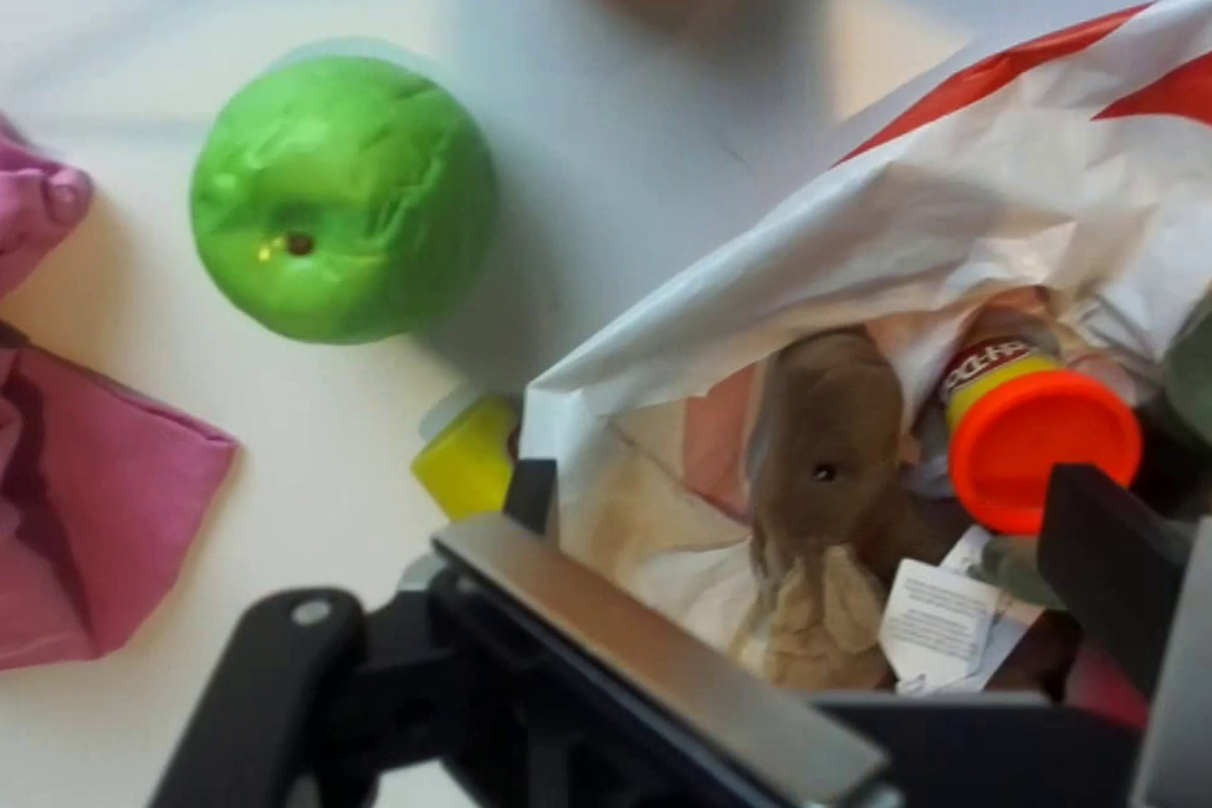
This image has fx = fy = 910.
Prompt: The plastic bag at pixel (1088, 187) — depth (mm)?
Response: ~247 millimeters

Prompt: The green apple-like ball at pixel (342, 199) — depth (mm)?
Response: ~221 millimeters

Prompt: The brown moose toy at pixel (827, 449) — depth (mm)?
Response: ~268 millimeters

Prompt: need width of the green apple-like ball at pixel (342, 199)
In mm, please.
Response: ~79 millimeters

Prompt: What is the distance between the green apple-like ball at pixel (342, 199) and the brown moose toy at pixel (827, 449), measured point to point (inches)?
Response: ~5.9 inches

